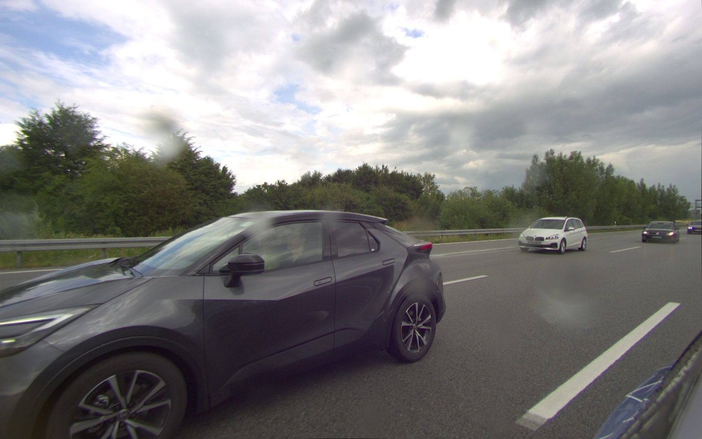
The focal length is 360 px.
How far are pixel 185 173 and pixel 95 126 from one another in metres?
9.34

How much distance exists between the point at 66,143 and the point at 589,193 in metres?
52.5

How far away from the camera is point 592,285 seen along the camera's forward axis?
8037 mm

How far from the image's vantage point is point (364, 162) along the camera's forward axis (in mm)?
66852

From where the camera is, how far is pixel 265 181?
2982 cm

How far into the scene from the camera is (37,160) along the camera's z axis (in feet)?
85.3

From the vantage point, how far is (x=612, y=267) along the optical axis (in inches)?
438

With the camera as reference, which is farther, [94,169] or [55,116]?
[55,116]

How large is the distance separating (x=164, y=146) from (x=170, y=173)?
16.8 feet

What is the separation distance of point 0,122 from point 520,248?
30681mm

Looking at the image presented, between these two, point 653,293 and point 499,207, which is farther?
point 499,207

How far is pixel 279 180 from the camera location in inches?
1156

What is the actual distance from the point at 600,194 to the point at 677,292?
47673mm

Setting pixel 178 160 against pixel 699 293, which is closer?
pixel 699 293

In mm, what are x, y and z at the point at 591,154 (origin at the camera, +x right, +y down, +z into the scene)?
(30781, -7300, 45551)

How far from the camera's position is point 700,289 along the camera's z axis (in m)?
7.64

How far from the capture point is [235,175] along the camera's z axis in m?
33.8

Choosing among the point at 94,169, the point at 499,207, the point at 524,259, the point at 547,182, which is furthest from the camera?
the point at 547,182

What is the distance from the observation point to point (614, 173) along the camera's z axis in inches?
2102

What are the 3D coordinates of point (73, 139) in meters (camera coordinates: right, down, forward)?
(-21.20, -5.63, 28.18)

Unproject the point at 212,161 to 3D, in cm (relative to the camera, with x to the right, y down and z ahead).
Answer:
(-1133, -440, 3082)

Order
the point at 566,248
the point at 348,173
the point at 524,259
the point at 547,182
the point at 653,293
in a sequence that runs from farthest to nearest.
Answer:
1. the point at 348,173
2. the point at 547,182
3. the point at 566,248
4. the point at 524,259
5. the point at 653,293

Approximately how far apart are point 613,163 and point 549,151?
1145 centimetres
